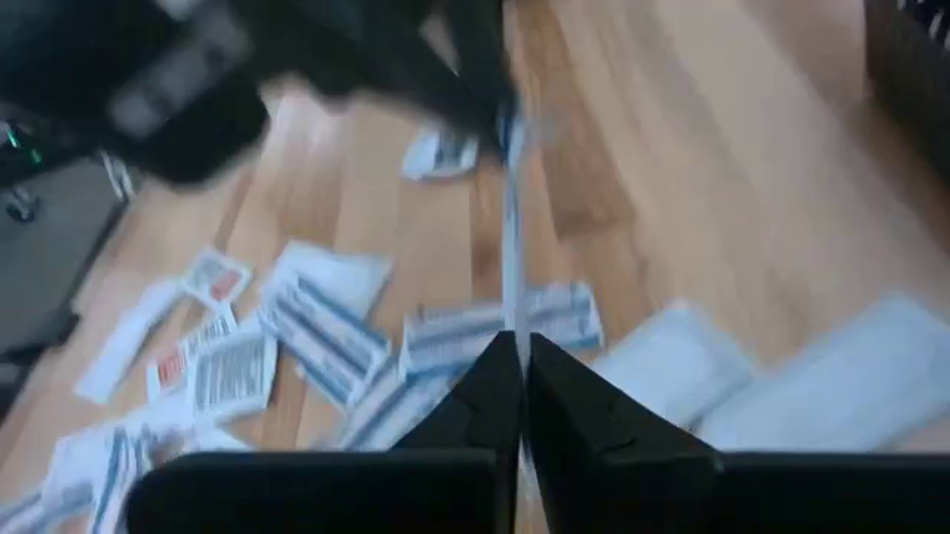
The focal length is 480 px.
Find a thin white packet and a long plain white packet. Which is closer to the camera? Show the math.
Thin white packet: pixel (143, 318), depth ≈ 31.0 cm
Long plain white packet: pixel (677, 364), depth ≈ 17.7 cm
Comparison: 17.7 < 31.0
Closer: long plain white packet
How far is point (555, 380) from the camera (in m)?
0.080
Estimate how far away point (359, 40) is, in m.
0.116
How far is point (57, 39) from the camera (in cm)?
11.4
